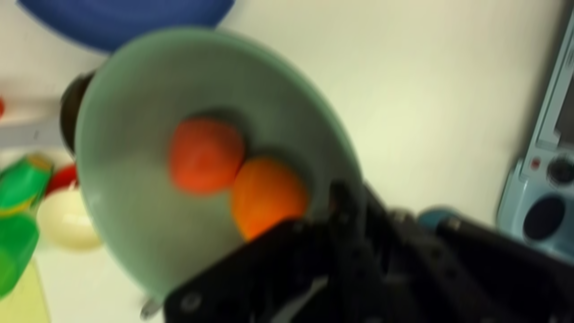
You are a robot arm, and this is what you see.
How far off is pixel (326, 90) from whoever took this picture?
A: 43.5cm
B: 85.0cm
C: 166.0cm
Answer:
A: 43.5cm
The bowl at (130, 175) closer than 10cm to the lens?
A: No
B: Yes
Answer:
A: No
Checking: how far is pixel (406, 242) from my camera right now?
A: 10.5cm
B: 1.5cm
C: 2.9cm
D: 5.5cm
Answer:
A: 10.5cm
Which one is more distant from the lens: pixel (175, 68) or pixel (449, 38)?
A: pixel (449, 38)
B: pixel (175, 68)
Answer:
A: pixel (449, 38)
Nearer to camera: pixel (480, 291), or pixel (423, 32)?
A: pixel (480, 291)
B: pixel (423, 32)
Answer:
A: pixel (480, 291)
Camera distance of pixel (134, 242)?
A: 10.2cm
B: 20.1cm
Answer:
B: 20.1cm
